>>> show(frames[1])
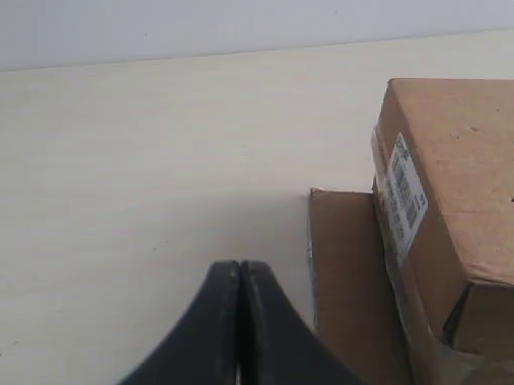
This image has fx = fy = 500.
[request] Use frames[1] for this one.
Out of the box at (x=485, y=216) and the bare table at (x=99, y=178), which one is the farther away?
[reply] The bare table
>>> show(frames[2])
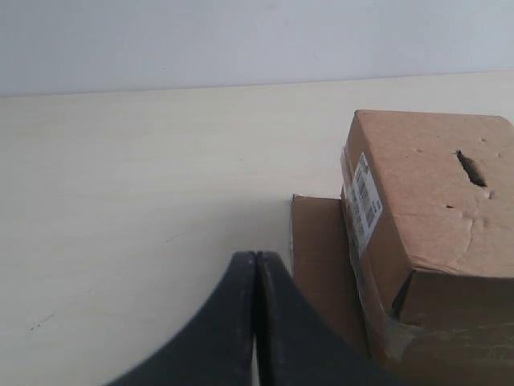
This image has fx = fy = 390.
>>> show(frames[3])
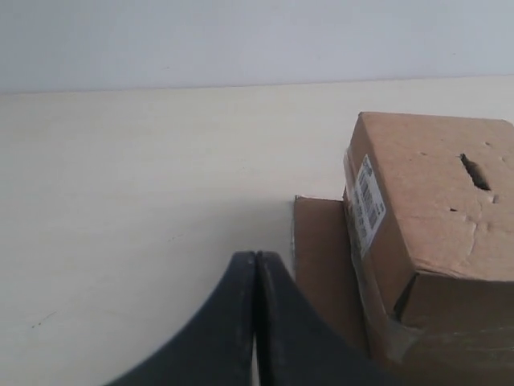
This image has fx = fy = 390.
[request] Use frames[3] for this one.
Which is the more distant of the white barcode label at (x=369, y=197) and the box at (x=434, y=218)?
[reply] The white barcode label
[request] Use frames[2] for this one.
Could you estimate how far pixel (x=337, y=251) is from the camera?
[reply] 35.4 cm
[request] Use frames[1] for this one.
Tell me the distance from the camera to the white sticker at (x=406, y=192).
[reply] 29.1 cm
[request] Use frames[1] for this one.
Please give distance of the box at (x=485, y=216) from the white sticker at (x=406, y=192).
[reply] 5.5 cm
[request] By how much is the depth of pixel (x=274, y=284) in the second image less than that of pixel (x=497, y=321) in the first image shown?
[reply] 12.8 cm
